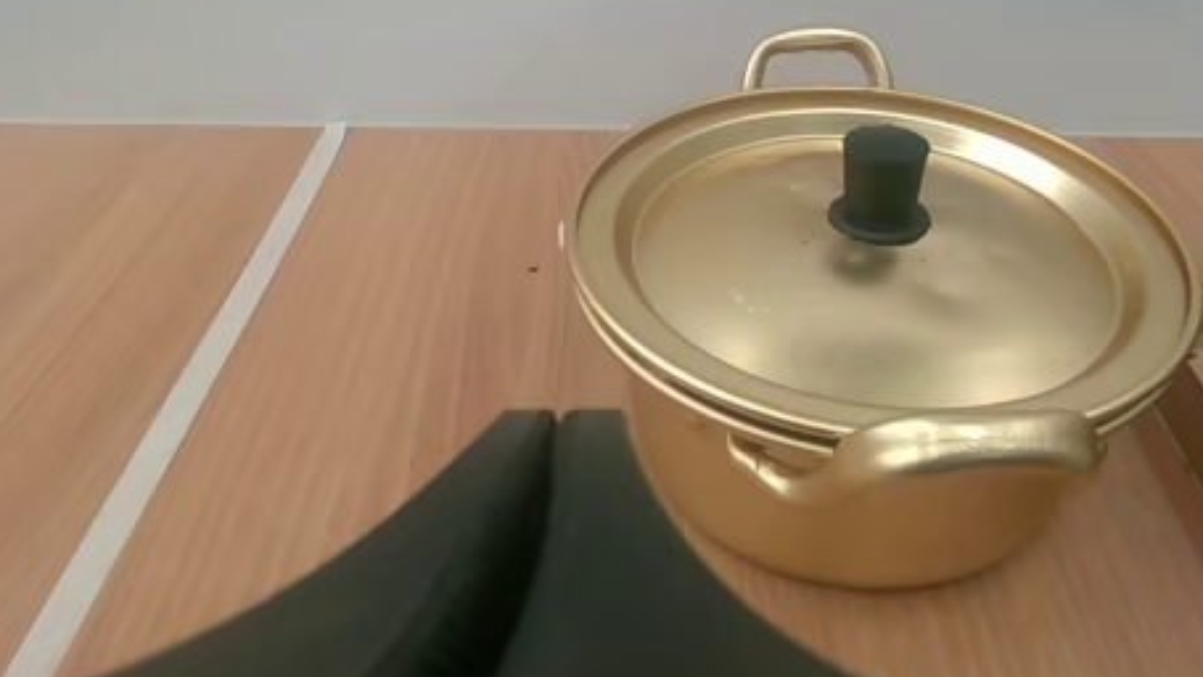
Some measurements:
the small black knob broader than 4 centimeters No
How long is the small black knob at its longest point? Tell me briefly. Probably 3.3 centimeters.
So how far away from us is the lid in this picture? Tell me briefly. About 27.5 centimeters.
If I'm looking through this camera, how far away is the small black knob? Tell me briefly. The depth is 27.3 centimeters.
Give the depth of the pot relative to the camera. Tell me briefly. Somewhere near 20.2 centimeters.
